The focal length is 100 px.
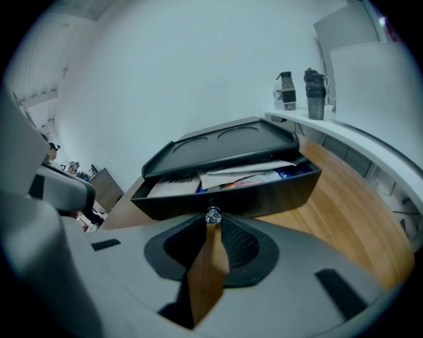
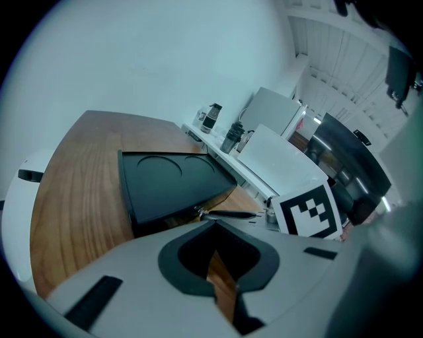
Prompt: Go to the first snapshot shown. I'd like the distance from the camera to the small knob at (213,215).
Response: about 10.7 cm

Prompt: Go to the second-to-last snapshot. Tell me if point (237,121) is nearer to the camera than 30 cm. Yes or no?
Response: no

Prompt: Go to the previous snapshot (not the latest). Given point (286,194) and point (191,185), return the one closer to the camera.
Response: point (286,194)

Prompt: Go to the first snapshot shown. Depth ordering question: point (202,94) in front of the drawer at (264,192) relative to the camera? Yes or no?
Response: no

